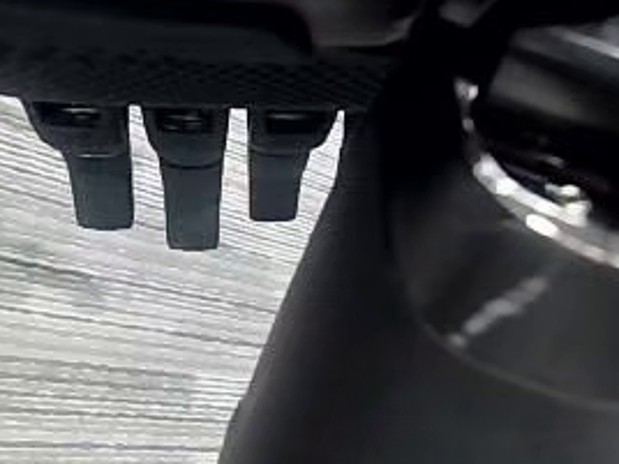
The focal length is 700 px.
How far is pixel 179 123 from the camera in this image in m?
0.113

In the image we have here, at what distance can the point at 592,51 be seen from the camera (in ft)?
0.192

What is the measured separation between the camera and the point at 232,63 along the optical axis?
6.8 centimetres

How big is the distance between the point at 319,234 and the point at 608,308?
2.7 centimetres

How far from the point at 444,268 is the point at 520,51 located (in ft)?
0.063

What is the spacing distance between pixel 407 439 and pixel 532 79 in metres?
0.032

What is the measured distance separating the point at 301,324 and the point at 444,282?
0.018 m

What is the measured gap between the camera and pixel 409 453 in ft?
0.198

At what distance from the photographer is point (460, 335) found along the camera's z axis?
5.6 cm

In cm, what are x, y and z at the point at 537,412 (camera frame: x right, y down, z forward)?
(1.8, 1.4, 5.7)

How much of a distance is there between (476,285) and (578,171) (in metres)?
0.014

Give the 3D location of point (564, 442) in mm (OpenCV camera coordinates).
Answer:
(21, 17, 58)

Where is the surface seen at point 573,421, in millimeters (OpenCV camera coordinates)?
(21, 15, 57)

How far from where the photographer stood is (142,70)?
70 mm

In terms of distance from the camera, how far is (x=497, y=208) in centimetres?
5.3

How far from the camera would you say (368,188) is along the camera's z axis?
0.204 feet

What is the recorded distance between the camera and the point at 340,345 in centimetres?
6.3
